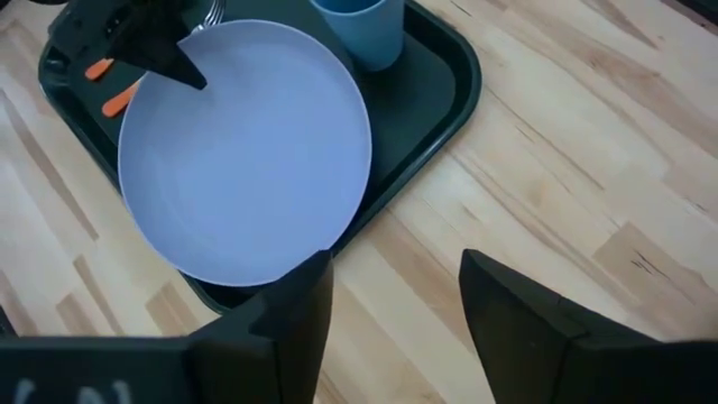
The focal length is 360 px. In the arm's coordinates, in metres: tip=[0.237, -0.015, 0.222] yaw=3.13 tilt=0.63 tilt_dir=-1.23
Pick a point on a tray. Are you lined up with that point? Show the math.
Tray: pixel (422, 94)
Going straight down, the gripper lands at: (438, 280)
Error right in the picture: about -0.007 m
Error up in the picture: about 0.185 m
Picture right, in the arm's axes = (cos(yaw), sin(yaw)) = (cos(3.13), sin(3.13)) = (-1.000, 0.012)
Picture up, in the arm's axes = (-sin(yaw), cos(yaw)) = (-0.012, -1.000)
Move = error right * picture right + error up * picture up = -0.007 * (-1.000, 0.012) + 0.185 * (-0.012, -1.000) = (0.005, -0.185) m
Goal = tip + move = (0.237, -0.015) + (0.005, -0.185) = (0.242, -0.200) m
Distance to move = sqrt(0.005^2 + (-0.185)^2) = 0.185 m
Lined up (within 0.02 m)? 0.185 >= 0.02, so no
